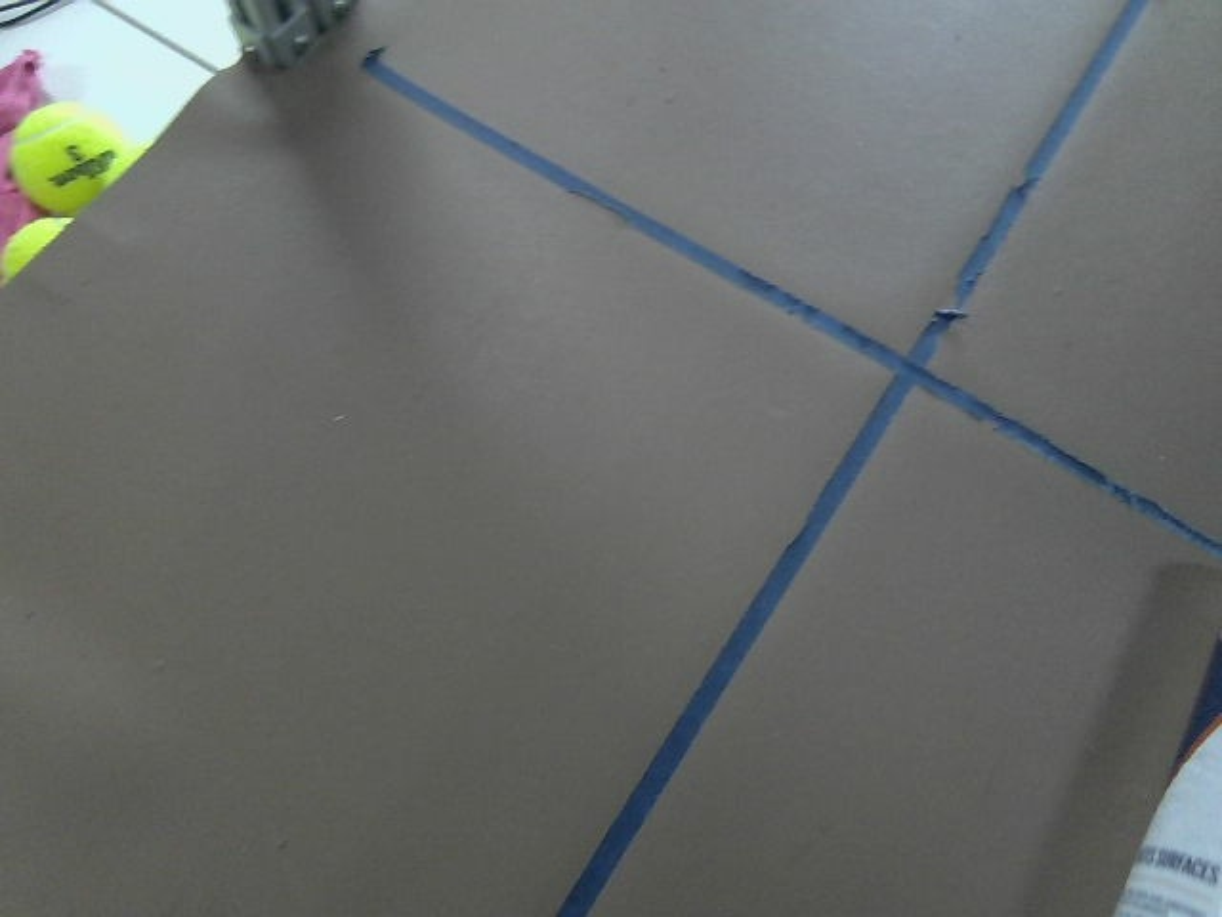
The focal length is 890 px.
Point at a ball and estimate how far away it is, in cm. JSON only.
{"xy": [65, 148], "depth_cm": 53.1}
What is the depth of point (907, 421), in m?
0.42
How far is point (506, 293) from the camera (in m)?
0.44
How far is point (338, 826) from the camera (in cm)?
35.4
